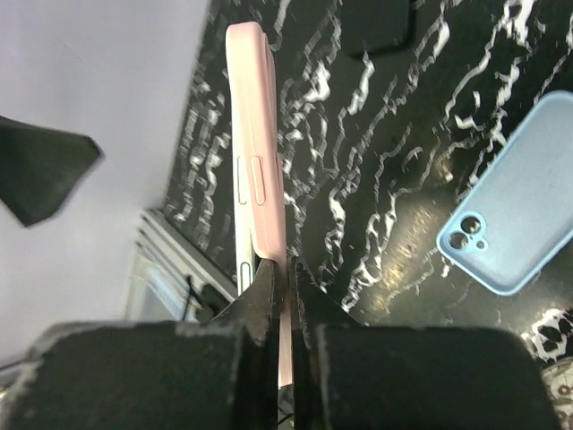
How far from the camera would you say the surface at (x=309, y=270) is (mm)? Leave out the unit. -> 424
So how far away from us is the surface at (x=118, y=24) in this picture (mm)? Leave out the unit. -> 468
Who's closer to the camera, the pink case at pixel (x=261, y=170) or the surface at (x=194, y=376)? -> surface at (x=194, y=376)
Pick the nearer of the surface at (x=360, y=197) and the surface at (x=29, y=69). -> surface at (x=360, y=197)
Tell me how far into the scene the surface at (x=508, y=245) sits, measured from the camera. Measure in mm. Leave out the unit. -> 286
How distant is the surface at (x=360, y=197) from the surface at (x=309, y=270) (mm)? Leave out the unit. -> 112
